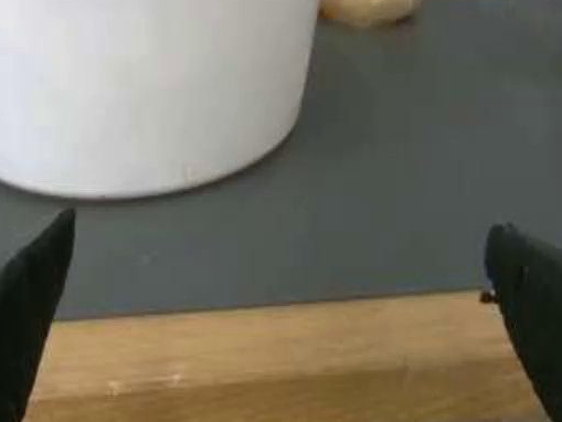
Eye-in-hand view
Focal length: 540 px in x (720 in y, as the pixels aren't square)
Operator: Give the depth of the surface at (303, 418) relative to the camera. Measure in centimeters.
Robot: about 17.5 centimeters
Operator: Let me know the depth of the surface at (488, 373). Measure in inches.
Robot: about 7.1 inches
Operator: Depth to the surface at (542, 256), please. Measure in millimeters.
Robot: about 110 millimeters
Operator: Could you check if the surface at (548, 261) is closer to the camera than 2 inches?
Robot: no
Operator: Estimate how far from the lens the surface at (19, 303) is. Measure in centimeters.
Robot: about 9.7 centimeters
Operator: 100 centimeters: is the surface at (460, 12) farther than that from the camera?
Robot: no
